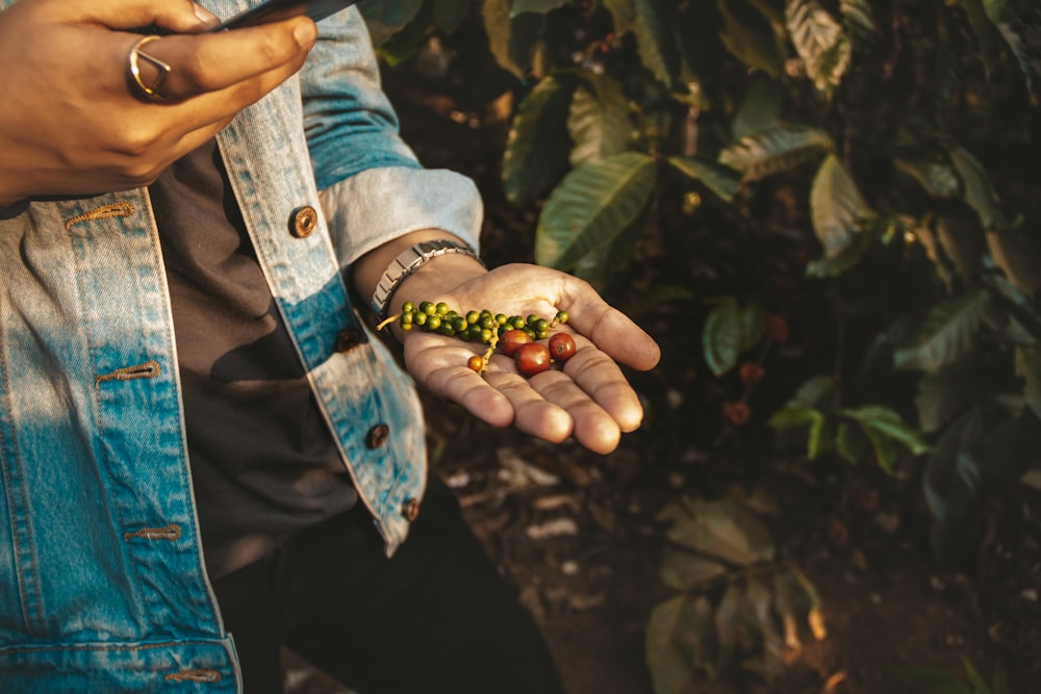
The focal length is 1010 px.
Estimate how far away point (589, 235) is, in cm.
77.5
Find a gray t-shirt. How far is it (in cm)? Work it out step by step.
Position in the image: (239, 378)
Edges: (186, 156), (277, 543)
Apparent span = √((277 - 186)² + (543 - 156)²) = 398 px
Actual span ≈ 24.0 cm
Depth = focal length × actual span / apparent span = 1010 × 24.0 / 398 = 60.9 cm
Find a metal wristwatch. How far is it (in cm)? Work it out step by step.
Position in the image: (410, 266)
Edges: (373, 296), (456, 241)
Apparent span = √((456 - 373)² + (296 - 241)²) = 100 px
Actual span ≈ 6.3 cm
Depth = focal length × actual span / apparent span = 1010 × 6.3 / 100 = 63.6 cm
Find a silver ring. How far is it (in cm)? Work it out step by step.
Position in the image: (135, 71)
Edges: (140, 39), (152, 100)
Apparent span = √((152 - 140)² + (100 - 39)²) = 62 px
Actual span ≈ 2.9 cm
Depth = focal length × actual span / apparent span = 1010 × 2.9 / 62 = 47.2 cm
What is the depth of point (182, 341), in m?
0.595
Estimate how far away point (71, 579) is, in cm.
59.5
